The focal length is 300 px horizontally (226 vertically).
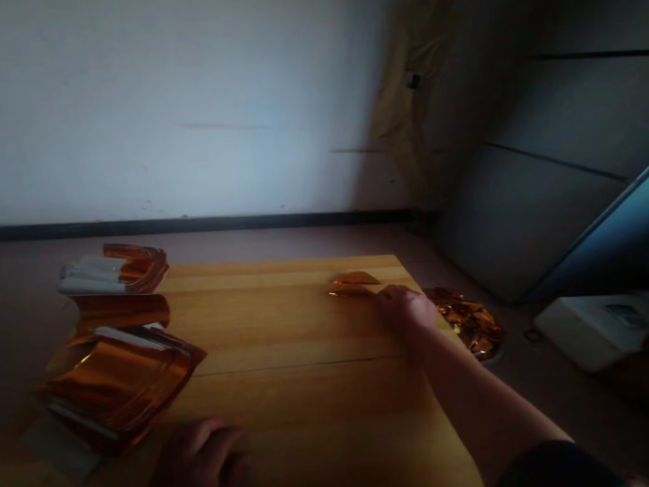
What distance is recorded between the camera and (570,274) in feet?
3.709

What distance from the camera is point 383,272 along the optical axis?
63.4 cm

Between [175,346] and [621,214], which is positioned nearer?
[175,346]

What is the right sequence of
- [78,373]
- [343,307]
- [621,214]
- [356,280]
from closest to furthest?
1. [78,373]
2. [343,307]
3. [356,280]
4. [621,214]

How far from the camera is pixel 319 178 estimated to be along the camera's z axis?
1576mm

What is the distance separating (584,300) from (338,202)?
1.200 m

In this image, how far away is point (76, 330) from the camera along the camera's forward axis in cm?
44.5

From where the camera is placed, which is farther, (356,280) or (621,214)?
(621,214)

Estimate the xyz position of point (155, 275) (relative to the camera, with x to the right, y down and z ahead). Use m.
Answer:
(-0.312, 0.078, 0.527)

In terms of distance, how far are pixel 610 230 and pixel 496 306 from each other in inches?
20.92

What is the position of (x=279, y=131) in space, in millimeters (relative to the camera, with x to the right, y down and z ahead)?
(-205, -675, 1316)

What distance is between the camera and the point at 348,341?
46.8 cm

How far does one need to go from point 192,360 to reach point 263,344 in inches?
4.11

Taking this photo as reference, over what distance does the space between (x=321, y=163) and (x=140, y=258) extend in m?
1.188

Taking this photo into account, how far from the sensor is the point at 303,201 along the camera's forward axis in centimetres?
166.8

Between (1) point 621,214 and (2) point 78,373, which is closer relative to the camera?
(2) point 78,373

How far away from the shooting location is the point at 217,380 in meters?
0.392

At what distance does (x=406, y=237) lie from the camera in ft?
5.435

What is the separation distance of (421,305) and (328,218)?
1413 mm

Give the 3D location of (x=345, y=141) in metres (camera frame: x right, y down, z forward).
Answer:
(0.101, -0.658, 1.431)

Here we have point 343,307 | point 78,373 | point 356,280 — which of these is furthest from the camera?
point 356,280

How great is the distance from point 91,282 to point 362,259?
512 millimetres

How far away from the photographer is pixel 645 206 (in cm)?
90.4
